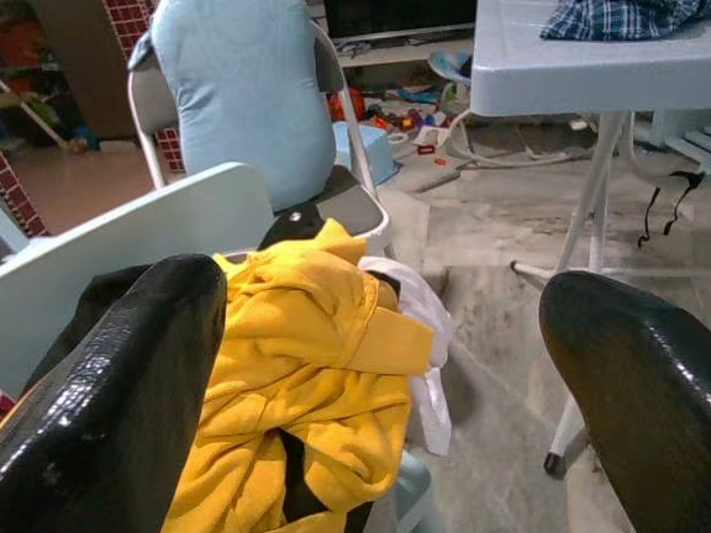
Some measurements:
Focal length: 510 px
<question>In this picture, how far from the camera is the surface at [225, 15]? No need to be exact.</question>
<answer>Roughly 91 cm from the viewpoint.</answer>
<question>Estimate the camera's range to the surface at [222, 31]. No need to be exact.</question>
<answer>91 cm from the camera.</answer>
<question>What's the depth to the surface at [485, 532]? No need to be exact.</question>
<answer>About 86 cm.</answer>
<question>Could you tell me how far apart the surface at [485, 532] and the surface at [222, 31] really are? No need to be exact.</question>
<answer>About 100 cm, straight-line.</answer>
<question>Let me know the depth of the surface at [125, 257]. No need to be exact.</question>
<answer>It's 55 cm away.</answer>
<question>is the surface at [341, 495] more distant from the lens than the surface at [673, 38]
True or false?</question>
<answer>False</answer>
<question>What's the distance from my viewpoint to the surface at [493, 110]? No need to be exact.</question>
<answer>It's about 45 cm away.</answer>
